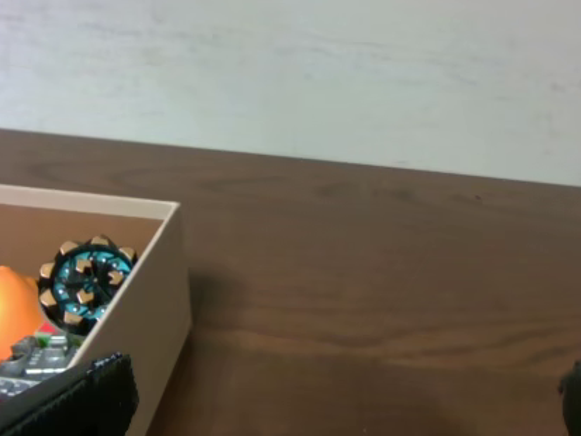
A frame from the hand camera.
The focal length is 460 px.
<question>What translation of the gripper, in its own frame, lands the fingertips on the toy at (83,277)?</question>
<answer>12.8 centimeters to the left / 4.4 centimeters down / 11.9 centimeters forward.</answer>
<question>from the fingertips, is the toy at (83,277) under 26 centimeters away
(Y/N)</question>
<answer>Y.</answer>
